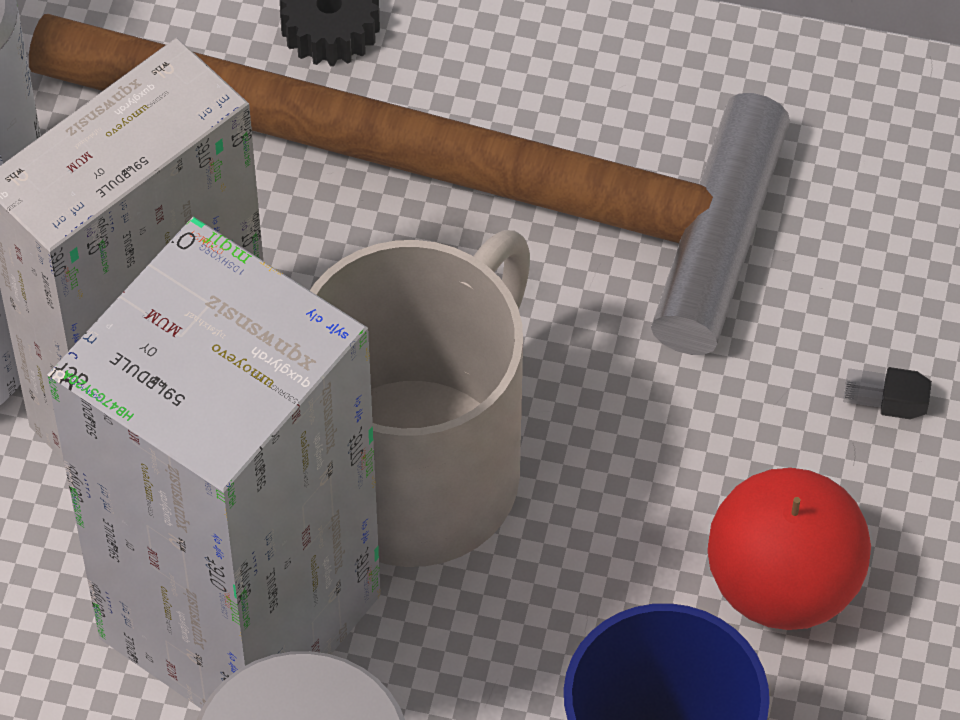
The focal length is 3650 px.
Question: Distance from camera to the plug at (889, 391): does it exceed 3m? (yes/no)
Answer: No.

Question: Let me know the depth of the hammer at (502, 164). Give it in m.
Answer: 1.45m.

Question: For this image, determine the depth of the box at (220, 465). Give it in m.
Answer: 1.18m.

